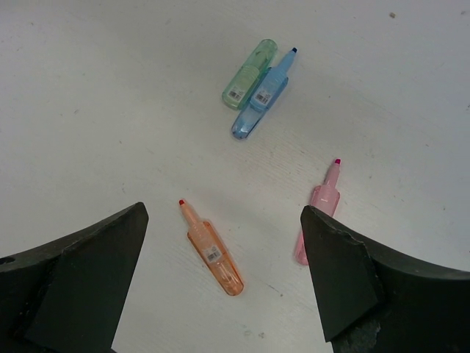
Looking at this photo, what's the depth of the pink marker located at <325, 198>?
a) 59 cm
b) 30 cm
=> b) 30 cm
Find the depth of the stubby translucent blue plastic marker located at <275, 81>.
a) 15 cm
b) 7 cm
c) 31 cm
=> c) 31 cm
Before I do anything, I need to know how wide the orange marker located at <206, 242> is.
a) 5 cm
b) 3 cm
c) 1 cm
=> b) 3 cm
real length of the stubby translucent blue plastic marker located at <275, 81>?
a) 12 cm
b) 23 cm
c) 43 cm
=> a) 12 cm
Would a 4 cm slot accommodate the stubby translucent blue plastic marker located at <275, 81> widthwise?
a) Yes
b) No
=> a) Yes
How long is the orange marker located at <206, 242> in actual size?
a) 12 cm
b) 7 cm
=> a) 12 cm
